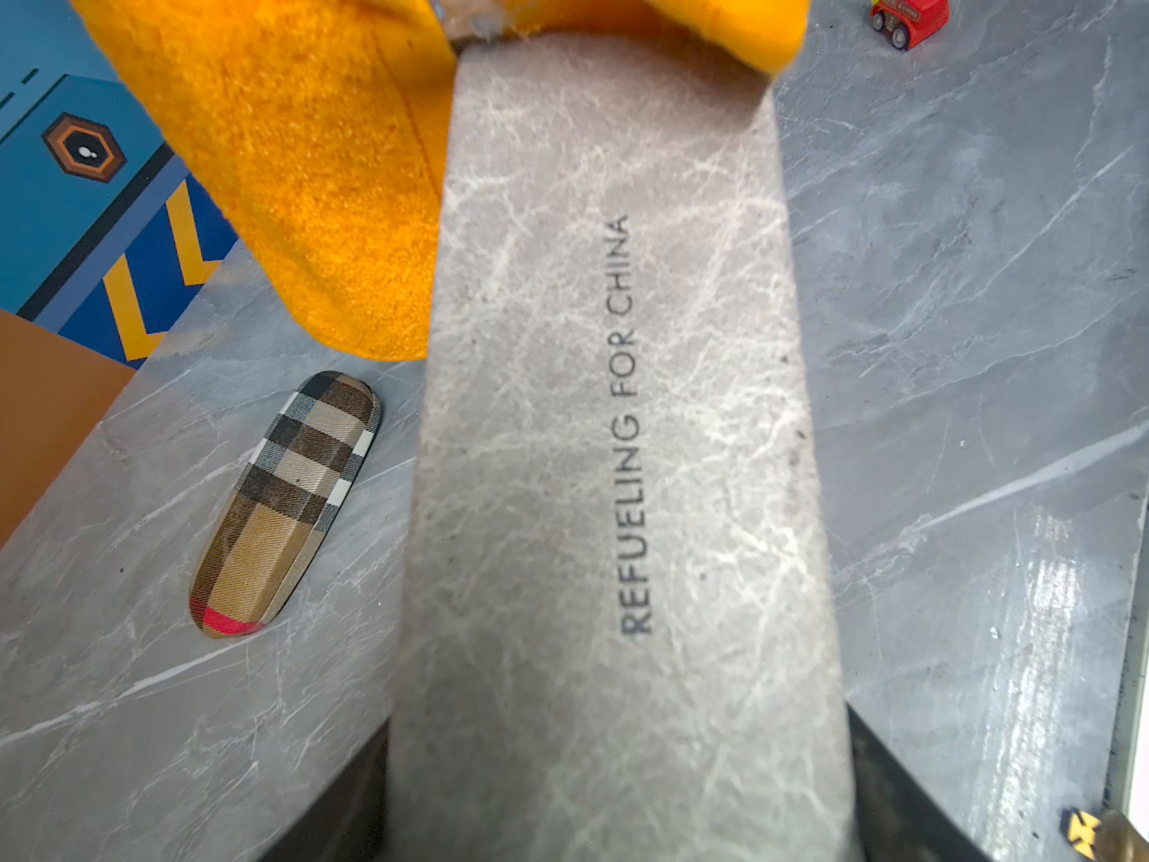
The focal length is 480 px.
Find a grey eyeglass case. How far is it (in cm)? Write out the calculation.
Location: (608, 447)
Opposite edges: (420, 447), (813, 447)
Size in the image = 813 − 420 = 393 px
Actual size ≈ 6.1 cm
Depth = focal length × actual size / size in the image = 480 × 6.1 / 393 = 7.5 cm
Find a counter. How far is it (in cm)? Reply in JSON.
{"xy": [995, 373], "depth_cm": 24.0}
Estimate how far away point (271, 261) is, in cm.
14.0
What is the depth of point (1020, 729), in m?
0.188
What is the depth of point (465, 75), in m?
0.096
